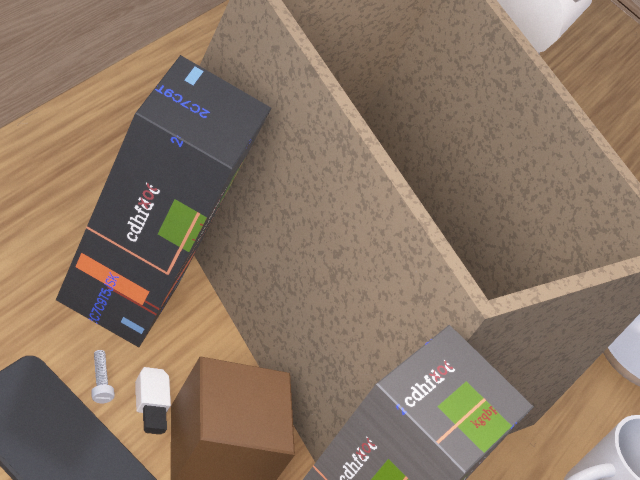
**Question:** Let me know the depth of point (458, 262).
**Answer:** 80.7 centimetres

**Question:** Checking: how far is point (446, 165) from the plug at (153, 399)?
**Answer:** 31.1 centimetres

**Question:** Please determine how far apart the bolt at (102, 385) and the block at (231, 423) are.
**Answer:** 10.0 centimetres

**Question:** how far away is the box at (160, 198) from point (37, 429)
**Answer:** 17.0 centimetres

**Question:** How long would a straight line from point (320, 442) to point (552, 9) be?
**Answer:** 42.6 centimetres

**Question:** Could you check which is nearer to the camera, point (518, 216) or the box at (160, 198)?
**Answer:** The box at (160, 198)

